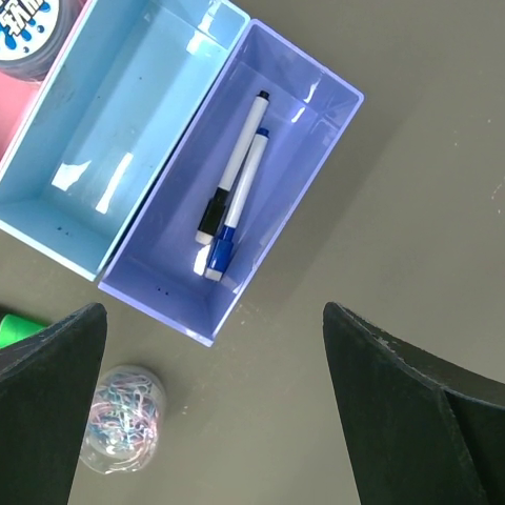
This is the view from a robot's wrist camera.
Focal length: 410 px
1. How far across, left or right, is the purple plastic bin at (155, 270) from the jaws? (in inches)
Roughly 1.8in to the left for the purple plastic bin at (155, 270).
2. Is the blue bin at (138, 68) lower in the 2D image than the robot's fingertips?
No.
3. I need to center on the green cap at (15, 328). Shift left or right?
That's left.
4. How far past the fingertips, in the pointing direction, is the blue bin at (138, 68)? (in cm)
It's 19.7cm.
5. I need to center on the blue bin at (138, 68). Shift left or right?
Left for the blue bin at (138, 68).
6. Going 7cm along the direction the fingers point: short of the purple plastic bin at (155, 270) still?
yes
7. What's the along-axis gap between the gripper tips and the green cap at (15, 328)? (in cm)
7.2cm along the approach axis.
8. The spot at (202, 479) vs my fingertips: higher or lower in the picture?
In the picture, the spot at (202, 479) appears lower than the fingertips.
